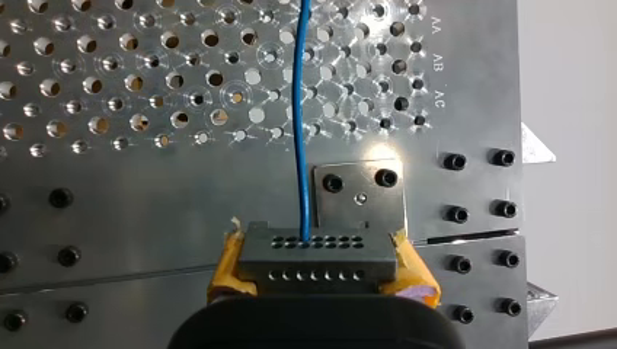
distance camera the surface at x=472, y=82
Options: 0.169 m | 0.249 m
0.249 m
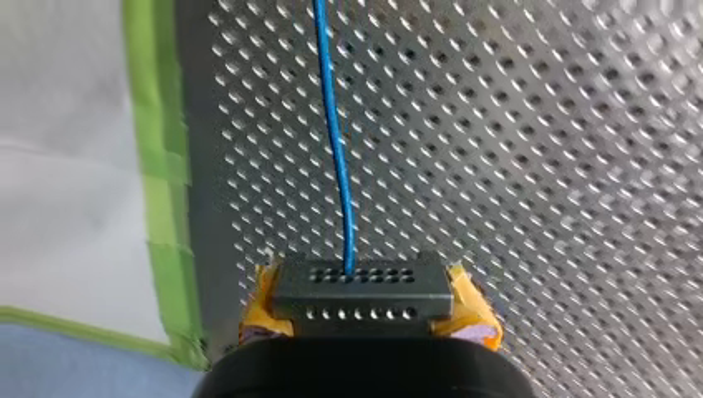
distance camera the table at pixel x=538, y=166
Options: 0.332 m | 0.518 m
0.332 m
